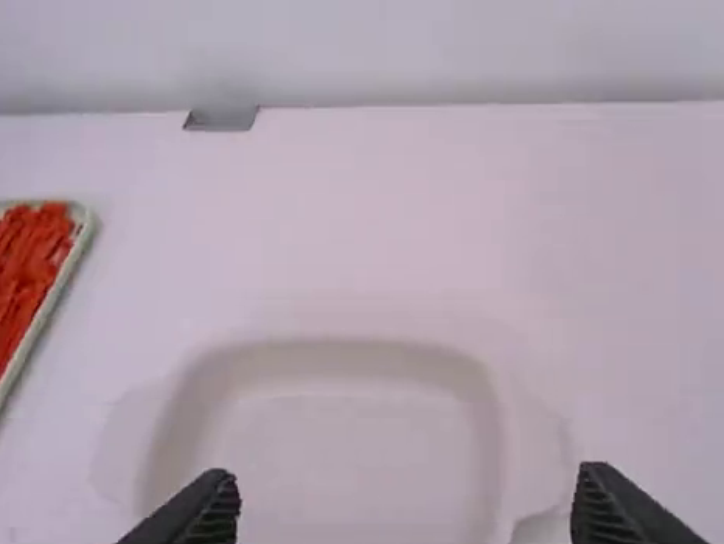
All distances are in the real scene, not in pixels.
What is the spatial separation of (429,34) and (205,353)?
0.321 metres

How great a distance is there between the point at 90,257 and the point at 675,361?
0.411 metres

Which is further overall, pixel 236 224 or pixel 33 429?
pixel 236 224

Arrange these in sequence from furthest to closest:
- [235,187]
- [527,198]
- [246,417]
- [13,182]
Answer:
[13,182] > [235,187] > [527,198] > [246,417]

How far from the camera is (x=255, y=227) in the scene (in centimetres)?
46.6

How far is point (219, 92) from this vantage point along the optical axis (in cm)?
57.5

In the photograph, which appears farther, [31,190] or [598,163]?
[31,190]

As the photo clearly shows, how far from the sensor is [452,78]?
532 mm

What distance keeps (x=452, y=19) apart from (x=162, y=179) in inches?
10.70

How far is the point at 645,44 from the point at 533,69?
9.1cm

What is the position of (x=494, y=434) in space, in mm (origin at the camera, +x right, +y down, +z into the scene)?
(68, 83, 308)

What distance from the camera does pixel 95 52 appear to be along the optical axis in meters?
0.561

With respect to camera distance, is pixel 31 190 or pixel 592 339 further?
pixel 31 190

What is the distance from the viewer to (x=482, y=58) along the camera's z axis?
0.513 m

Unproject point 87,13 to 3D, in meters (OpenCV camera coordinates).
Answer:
(-0.232, -0.220, 0.533)

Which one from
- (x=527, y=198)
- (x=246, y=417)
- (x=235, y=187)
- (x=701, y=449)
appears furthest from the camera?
(x=235, y=187)

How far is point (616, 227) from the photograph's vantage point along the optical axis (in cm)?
41.9

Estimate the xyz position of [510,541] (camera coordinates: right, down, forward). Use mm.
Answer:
(73, 132, 291)

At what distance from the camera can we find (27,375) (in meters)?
0.408

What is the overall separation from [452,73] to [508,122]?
0.067m

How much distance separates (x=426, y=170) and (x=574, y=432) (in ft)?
0.781

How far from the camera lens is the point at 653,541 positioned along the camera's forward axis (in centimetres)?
6.5

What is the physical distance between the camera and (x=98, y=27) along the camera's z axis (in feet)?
1.776
